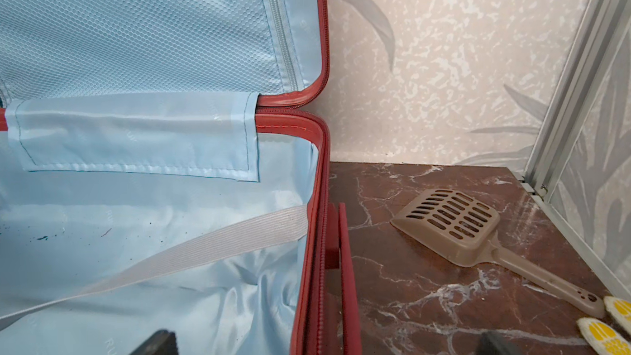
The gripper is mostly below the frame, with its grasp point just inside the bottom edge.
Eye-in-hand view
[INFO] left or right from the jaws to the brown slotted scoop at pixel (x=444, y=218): right
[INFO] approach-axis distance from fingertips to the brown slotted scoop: 0.212 metres
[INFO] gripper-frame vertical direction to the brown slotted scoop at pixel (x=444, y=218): down
